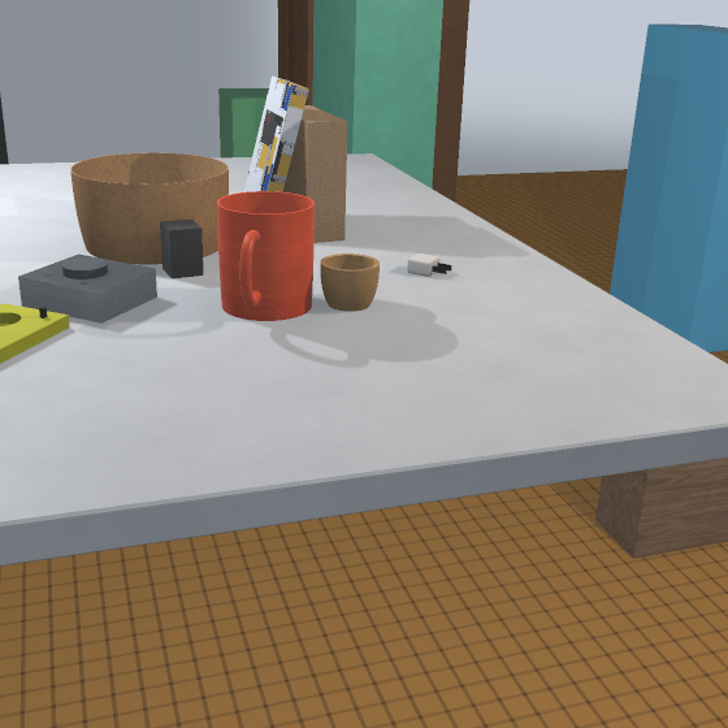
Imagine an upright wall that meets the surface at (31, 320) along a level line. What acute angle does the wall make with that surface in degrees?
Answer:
approximately 89 degrees
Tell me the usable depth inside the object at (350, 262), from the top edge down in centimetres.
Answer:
approximately 3.8 cm
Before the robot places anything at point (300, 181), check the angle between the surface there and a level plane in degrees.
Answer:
approximately 90 degrees
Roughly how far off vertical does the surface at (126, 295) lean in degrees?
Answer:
approximately 0 degrees
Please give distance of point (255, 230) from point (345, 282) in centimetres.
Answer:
approximately 10.1 cm
